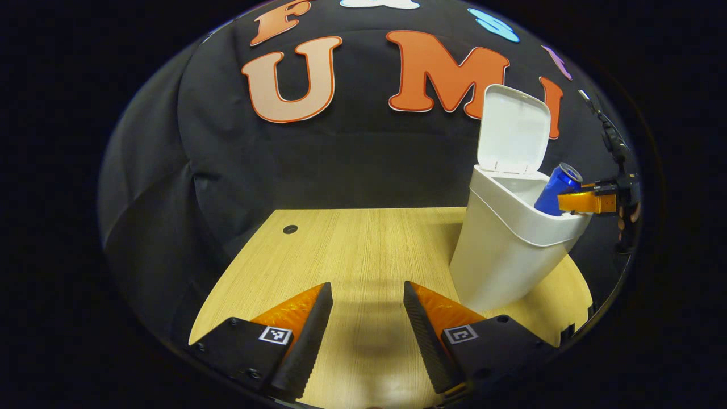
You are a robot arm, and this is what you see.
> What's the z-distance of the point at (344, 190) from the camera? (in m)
0.598 metres
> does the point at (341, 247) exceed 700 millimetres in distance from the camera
No
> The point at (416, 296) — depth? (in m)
0.118 metres
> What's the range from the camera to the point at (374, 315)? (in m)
0.326 metres
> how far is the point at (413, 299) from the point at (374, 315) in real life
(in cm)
27.9 centimetres
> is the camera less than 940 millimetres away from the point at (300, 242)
Yes
